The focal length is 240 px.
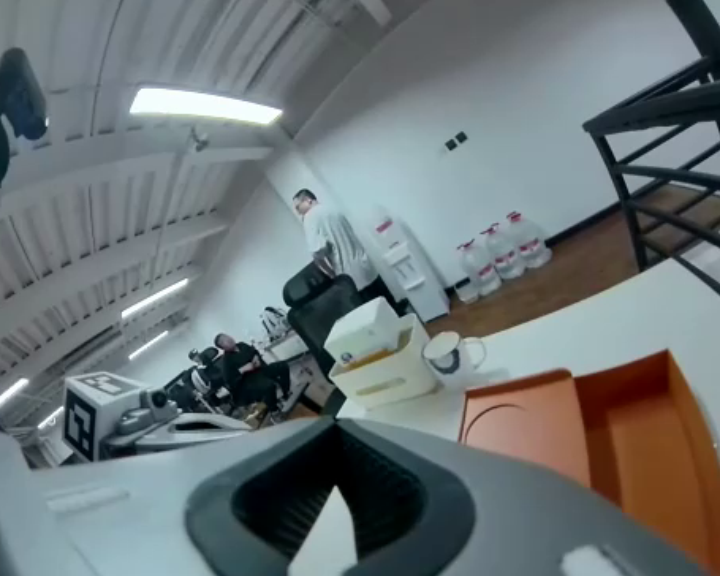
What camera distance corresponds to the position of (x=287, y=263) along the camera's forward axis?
3407 mm

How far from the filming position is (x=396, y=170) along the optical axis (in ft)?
8.029

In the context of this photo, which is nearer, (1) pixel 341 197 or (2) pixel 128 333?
(1) pixel 341 197

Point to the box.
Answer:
(598, 443)

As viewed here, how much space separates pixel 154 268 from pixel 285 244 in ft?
7.148

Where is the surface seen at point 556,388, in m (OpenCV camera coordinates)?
(0.228, 0.111, 0.221)

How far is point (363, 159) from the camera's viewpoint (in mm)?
2510

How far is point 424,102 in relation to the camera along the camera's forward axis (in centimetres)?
208.9

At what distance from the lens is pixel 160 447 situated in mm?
125

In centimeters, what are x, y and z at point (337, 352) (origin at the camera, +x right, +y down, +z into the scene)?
(-4.5, 13.2, 47.9)

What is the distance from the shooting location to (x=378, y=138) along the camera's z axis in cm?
237.4

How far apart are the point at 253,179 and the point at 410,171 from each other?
2.171 m

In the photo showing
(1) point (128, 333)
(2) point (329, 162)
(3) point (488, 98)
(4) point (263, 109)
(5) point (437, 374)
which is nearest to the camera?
(5) point (437, 374)

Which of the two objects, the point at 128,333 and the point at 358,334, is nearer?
the point at 358,334

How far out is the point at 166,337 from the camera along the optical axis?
405.2cm

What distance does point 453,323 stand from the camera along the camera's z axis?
2.382 meters

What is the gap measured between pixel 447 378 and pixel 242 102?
2.049 m

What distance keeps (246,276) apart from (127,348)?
117.57 inches
